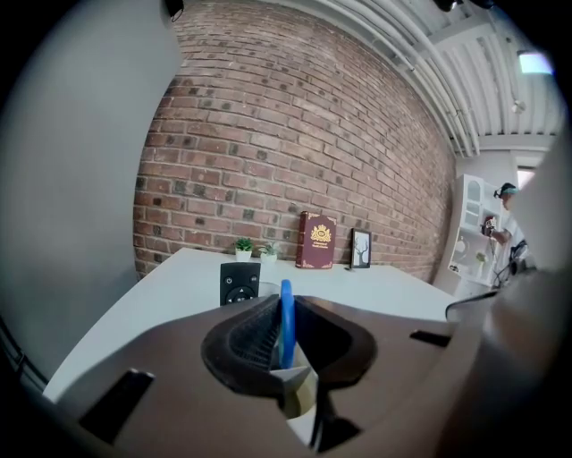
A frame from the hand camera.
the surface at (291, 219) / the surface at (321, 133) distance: 41.5 centimeters
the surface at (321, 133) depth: 52.5 centimeters
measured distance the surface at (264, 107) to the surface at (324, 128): 28.0 centimeters
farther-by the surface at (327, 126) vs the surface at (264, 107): 8.6 centimeters
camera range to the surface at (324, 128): 52.4 centimeters
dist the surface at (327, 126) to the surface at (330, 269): 65.6 centimeters
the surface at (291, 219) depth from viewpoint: 56.5 centimeters
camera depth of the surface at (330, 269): 56.0 centimeters
